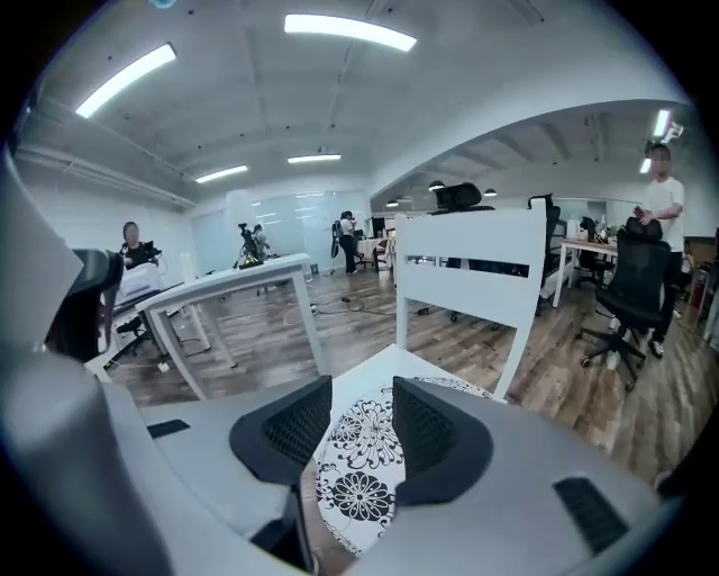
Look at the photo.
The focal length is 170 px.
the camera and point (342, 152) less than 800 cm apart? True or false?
true
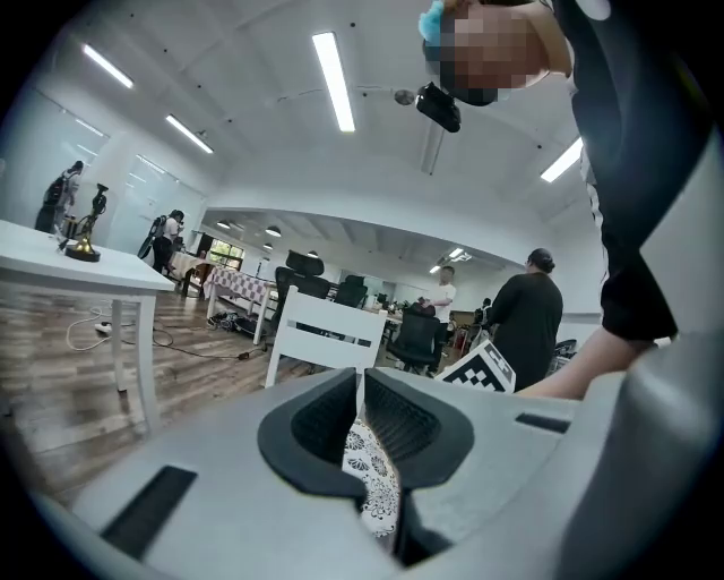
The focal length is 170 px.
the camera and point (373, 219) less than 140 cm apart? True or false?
false
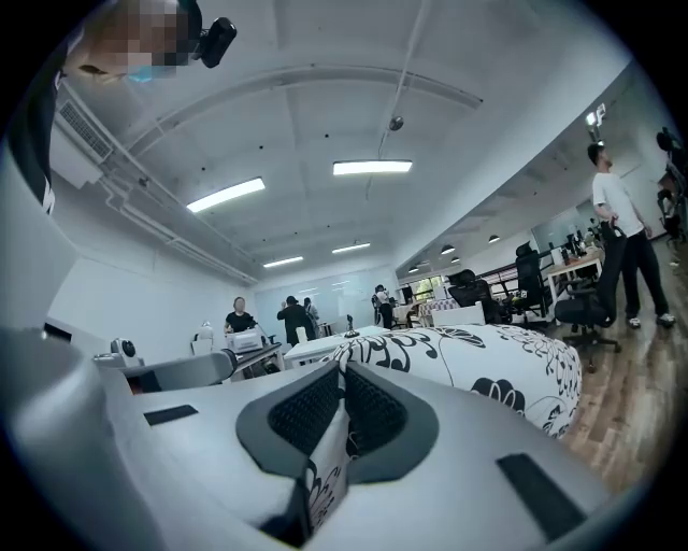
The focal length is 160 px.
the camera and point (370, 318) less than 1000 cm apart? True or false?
true
